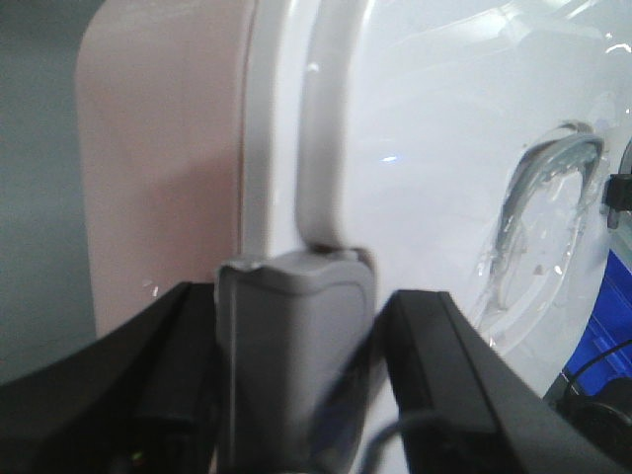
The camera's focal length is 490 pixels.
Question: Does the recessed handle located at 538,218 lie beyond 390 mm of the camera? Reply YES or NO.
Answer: NO

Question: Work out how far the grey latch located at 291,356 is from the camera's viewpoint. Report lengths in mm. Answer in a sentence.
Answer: Measured from the camera, the grey latch located at 291,356 is 88 mm away.

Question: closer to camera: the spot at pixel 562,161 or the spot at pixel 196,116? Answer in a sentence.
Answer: Of the spot at pixel 196,116 and the spot at pixel 562,161, the one nearer the lens is the spot at pixel 196,116.

